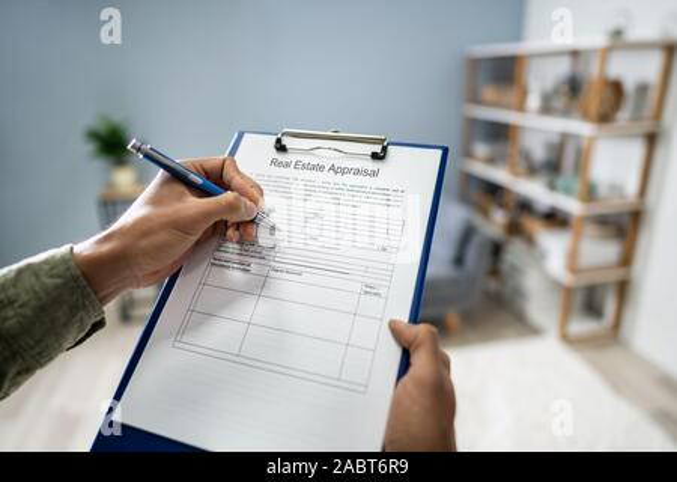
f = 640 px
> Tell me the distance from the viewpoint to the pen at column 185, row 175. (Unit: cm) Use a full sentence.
The range from the camera to the pen at column 185, row 175 is 54.0 centimetres.
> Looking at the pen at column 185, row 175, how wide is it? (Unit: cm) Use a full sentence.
Width-wise, the pen at column 185, row 175 comes in at 1.1 centimetres.
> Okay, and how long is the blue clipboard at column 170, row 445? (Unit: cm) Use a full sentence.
Measured end to end, the blue clipboard at column 170, row 445 is approximately 35.0 centimetres.
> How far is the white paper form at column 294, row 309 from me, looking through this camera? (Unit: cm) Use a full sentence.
From the viewpoint of this photo, the white paper form at column 294, row 309 is 50.7 centimetres away.
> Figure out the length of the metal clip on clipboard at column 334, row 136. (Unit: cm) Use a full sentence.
The actual length of the metal clip on clipboard at column 334, row 136 is close to 9.8 centimetres.
